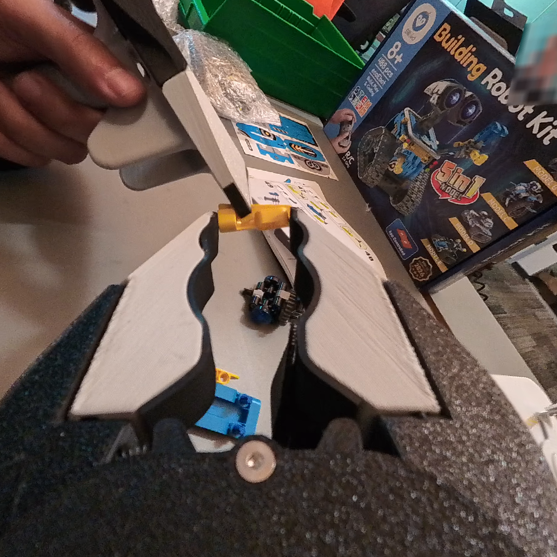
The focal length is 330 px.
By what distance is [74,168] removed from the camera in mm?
230

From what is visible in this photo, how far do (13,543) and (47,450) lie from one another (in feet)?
0.05

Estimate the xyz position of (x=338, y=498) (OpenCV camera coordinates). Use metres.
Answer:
(0.008, 0.031, 0.051)

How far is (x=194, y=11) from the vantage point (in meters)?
0.40

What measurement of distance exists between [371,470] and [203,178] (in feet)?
0.98

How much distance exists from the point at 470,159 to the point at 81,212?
1.294 ft

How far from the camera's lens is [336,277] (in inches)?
3.81

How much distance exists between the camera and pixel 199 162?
0.17 meters

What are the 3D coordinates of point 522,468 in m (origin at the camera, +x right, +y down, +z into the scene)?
(0.039, 0.030, 0.060)

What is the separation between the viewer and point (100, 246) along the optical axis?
212 mm

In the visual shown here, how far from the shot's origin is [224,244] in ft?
0.92

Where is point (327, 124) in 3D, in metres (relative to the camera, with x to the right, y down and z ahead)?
(0.082, -0.266, 0.553)

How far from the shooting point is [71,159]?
17.9cm

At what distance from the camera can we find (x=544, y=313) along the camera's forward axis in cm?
324.6

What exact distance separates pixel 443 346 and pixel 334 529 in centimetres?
4.6

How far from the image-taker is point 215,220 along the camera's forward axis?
0.402 feet
